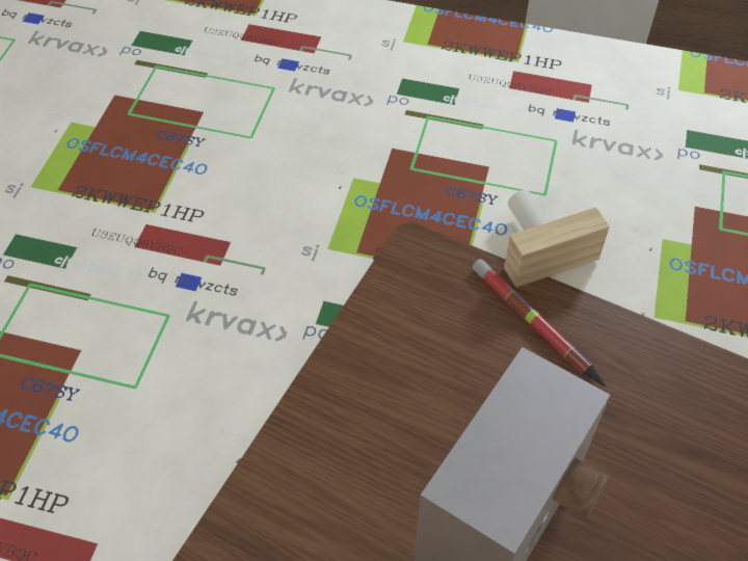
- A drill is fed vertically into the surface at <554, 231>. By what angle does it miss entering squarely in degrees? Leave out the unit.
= 0
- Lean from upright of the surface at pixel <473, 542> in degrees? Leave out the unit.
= 0
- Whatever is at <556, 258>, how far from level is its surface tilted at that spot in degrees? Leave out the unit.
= 90
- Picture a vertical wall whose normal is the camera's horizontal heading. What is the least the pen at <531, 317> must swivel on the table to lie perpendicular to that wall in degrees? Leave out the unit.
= 38
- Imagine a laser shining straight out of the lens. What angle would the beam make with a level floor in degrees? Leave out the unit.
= 54
